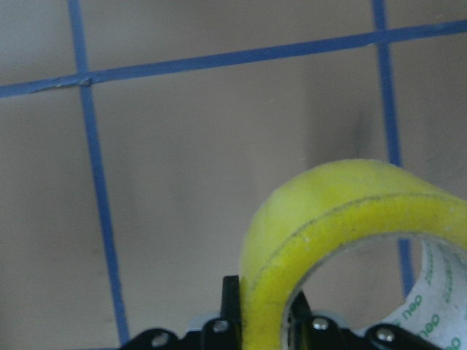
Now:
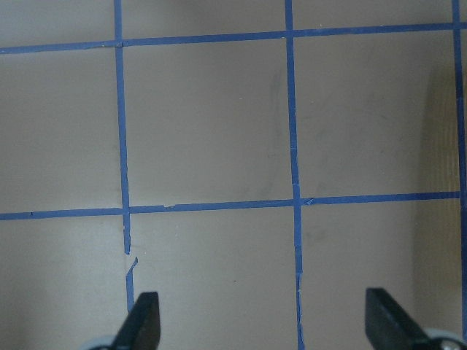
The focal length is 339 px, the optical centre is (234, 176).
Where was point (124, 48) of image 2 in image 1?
[94, 86]
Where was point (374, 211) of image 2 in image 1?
out of view
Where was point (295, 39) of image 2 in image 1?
[392, 45]
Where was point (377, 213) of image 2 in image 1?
out of view
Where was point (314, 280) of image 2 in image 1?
out of view
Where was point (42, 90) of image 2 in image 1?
out of view
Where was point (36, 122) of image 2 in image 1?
out of view
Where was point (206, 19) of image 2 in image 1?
[231, 23]
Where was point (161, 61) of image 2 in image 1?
[159, 104]
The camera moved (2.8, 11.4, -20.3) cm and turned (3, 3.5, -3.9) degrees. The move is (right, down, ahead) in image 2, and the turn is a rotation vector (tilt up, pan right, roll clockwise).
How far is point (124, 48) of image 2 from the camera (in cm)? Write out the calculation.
In image 1: (94, 86)
Lens distortion: small
Corrected for the turn = (94, 86) rotated by (-3, -3.5, 3.9) degrees = (77, 93)
Disparity in x = 77 - 124 = -47 px
Pixels from centre = 77 - 234 = -157 px
Depth = (focal length · move right - pixels from centre · move ahead) / disparity = (339 · 2.8 - (-157) · (-20.3)) / (-47) = (949.2 - 3187.1) / (-47) = -2237.9 / (-47) = 47.6 cm
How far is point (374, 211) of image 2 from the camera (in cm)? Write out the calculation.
In image 1: out of view, so can't triangulate
Depth ≈ 47.9 cm
